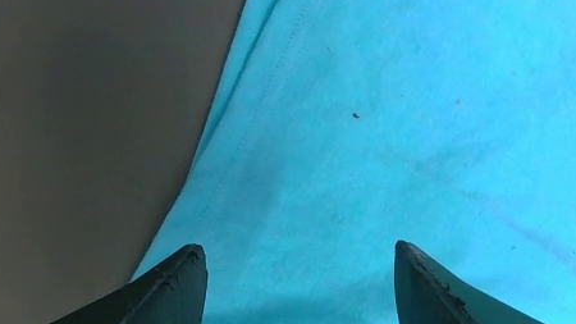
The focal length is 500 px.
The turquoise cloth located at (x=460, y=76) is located 12 cm from the end effector's fingertips.
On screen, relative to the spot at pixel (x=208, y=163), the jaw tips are lower.
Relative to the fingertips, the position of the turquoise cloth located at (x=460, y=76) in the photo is higher.
